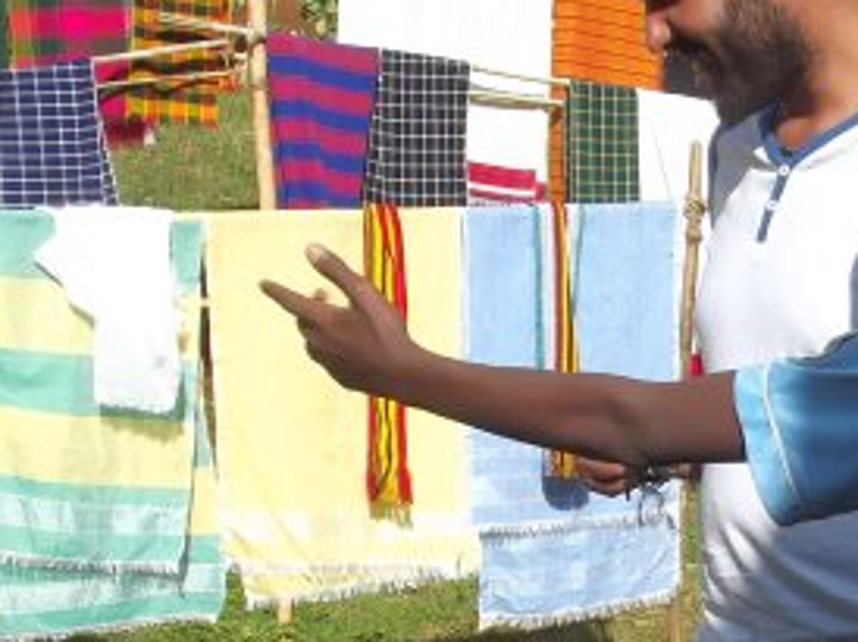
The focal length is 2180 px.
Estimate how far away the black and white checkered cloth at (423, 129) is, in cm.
530.5
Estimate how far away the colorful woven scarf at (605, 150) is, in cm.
566.8
